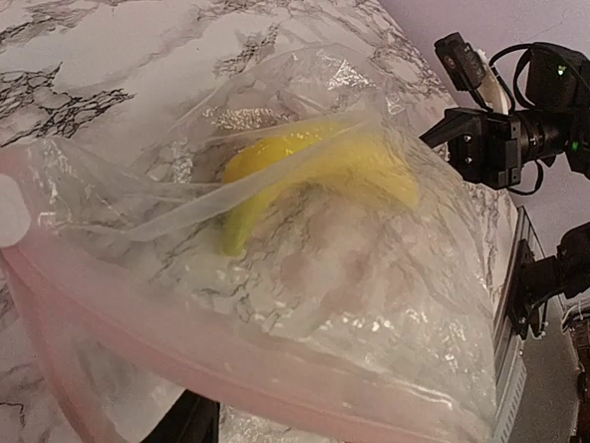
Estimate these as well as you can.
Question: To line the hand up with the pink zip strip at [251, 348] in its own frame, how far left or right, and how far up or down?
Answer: It's 16 mm to the left and 59 mm down.

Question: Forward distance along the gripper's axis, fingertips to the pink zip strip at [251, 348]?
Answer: Still 68 mm.

